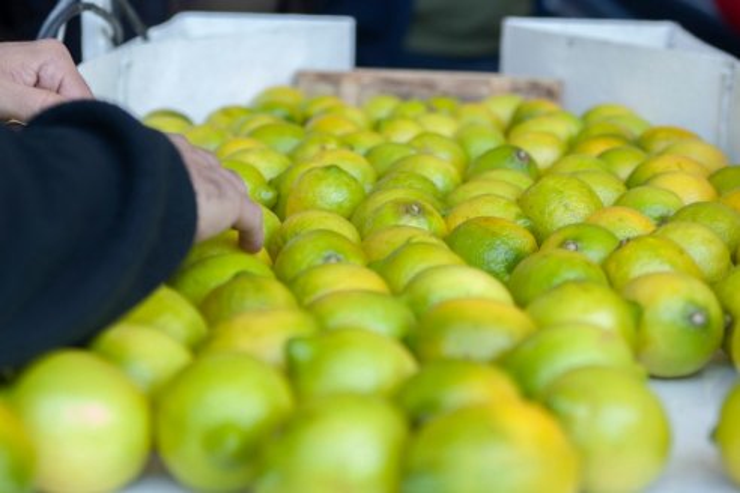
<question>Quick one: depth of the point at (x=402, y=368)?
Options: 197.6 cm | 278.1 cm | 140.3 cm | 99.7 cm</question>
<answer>99.7 cm</answer>
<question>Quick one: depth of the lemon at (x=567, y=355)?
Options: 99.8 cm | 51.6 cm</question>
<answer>99.8 cm</answer>
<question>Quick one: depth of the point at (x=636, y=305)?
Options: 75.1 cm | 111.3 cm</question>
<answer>111.3 cm</answer>
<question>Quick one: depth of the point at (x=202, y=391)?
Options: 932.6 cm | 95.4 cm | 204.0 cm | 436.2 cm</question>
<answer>95.4 cm</answer>
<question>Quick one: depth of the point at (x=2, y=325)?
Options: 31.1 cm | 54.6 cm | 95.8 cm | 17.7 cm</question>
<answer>95.8 cm</answer>
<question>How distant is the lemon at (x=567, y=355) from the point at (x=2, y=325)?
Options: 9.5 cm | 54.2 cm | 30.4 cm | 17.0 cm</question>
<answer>30.4 cm</answer>
